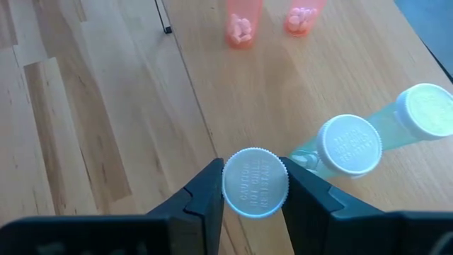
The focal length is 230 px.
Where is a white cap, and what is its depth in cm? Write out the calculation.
Position in the image: (255, 184)
Opposite edges: (255, 148), (255, 217)
Apparent size = 217 - 148 = 69 px
True size ~ 2.6 cm
Depth = focal length * true size / apparent size = 230 * 2.6 / 69 = 8.7 cm
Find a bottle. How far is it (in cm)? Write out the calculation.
Position in the image: (414, 120)
Opposite edges: (406, 90), (417, 141)
Apparent size = sqrt((417 - 406)**2 + (141 - 90)**2) = 52 px
True size ~ 2.5 cm
Depth = focal length * true size / apparent size = 230 * 2.5 / 52 = 11.1 cm
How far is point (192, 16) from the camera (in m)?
0.185
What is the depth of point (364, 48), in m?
0.186
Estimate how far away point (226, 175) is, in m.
0.089
